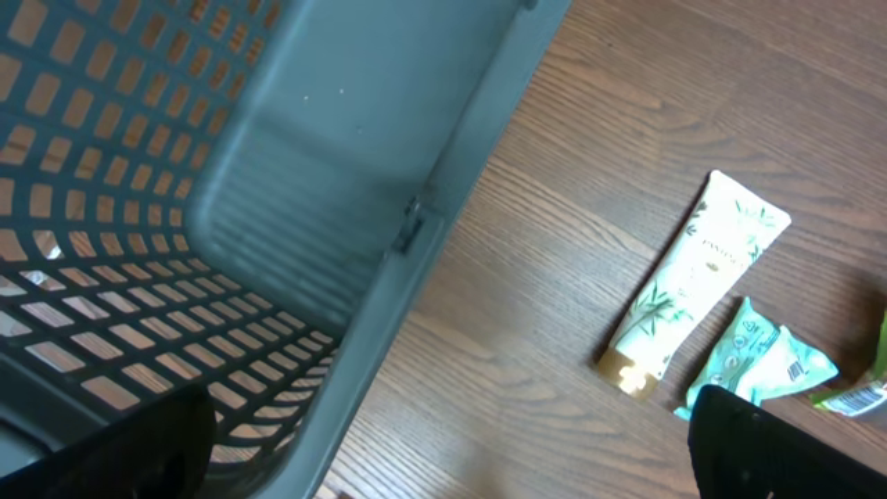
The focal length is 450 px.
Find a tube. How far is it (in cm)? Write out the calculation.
Position in the image: (735, 223)
Edges: (627, 393), (753, 192)
Apparent span = √((753 − 627)² + (393 − 192)²) = 237 px
Physical span ≈ 21.0 cm
Distance = focal length × physical span ÷ apparent span = 450 × 21.0 ÷ 237 = 39.9 cm
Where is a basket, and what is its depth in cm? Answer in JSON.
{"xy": [247, 139], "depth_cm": 43.6}
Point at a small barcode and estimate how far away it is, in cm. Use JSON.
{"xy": [854, 402], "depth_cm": 35.3}
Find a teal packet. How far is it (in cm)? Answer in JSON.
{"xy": [762, 365], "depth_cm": 35.9}
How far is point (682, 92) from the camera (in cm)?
41.8
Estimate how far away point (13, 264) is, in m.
0.275
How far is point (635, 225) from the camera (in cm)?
41.9
